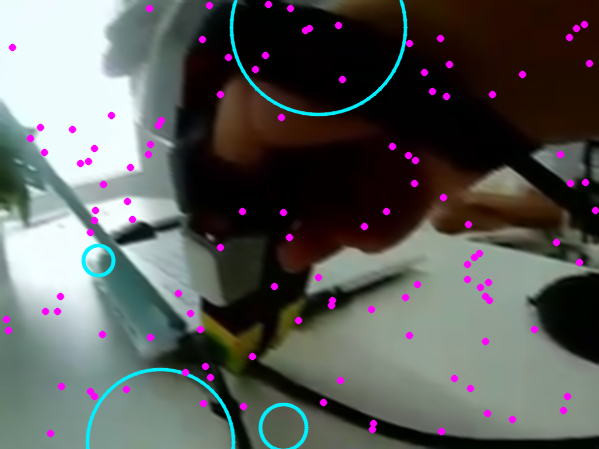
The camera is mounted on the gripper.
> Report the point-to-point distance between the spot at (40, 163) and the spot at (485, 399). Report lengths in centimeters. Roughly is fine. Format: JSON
{"value_cm": 26}
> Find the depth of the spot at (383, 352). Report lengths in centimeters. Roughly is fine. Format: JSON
{"value_cm": 23}
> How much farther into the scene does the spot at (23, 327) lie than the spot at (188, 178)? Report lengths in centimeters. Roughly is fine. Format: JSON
{"value_cm": 18}
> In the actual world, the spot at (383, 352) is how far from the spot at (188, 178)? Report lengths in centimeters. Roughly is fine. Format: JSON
{"value_cm": 16}
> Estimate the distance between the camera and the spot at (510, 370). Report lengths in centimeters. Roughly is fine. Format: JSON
{"value_cm": 19}
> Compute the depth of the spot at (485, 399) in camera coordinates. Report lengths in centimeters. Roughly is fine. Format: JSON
{"value_cm": 17}
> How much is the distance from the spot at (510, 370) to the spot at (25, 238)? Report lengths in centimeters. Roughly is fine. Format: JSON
{"value_cm": 133}
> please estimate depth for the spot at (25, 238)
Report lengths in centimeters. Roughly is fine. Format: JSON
{"value_cm": 106}
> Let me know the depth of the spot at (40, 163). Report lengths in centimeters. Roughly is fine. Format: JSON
{"value_cm": 17}
